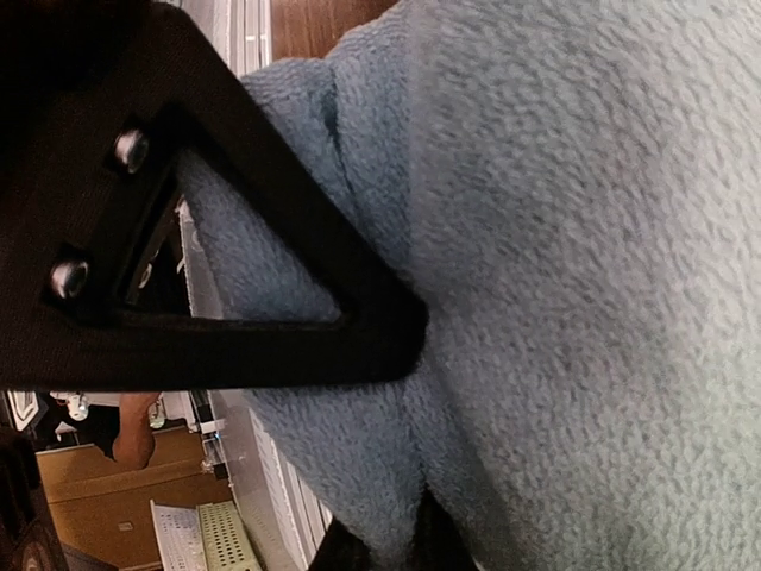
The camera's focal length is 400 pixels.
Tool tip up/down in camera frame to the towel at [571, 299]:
Up
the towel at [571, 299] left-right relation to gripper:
Right
